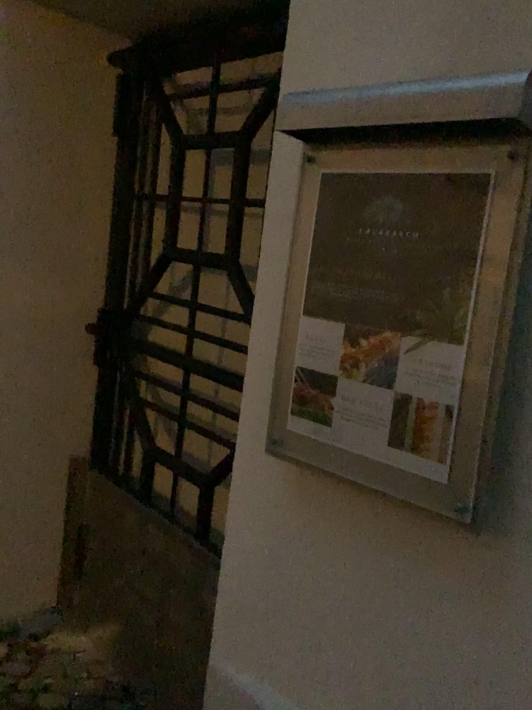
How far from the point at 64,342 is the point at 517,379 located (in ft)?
6.27

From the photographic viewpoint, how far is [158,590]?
7.01 ft

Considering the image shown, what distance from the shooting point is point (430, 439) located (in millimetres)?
979

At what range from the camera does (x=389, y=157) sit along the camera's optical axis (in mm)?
1019

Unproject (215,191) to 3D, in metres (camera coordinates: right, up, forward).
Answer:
(-0.15, 0.50, 2.17)

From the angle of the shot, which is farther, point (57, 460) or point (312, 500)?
point (57, 460)

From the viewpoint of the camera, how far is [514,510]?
95 cm

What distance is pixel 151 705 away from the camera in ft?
6.99

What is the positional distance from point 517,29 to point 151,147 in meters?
1.72

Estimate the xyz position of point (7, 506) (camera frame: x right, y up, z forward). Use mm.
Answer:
(-898, -526, 2525)

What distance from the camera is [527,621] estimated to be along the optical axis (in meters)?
0.94

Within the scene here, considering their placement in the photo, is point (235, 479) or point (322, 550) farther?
point (235, 479)

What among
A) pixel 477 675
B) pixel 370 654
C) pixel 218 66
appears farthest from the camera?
pixel 218 66

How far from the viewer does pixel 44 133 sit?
2.36 metres

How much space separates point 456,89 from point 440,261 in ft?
0.73

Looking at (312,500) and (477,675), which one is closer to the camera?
(477,675)

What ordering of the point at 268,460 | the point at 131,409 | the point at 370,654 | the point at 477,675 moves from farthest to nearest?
the point at 131,409 > the point at 268,460 > the point at 370,654 > the point at 477,675

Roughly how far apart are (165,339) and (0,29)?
1.11 meters

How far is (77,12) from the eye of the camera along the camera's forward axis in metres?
2.28

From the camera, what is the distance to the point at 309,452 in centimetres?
113

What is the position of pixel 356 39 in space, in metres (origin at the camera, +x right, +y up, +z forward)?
(0.14, 0.50, 1.11)

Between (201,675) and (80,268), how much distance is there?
1.38m

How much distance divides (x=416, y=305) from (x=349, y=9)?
19.9 inches
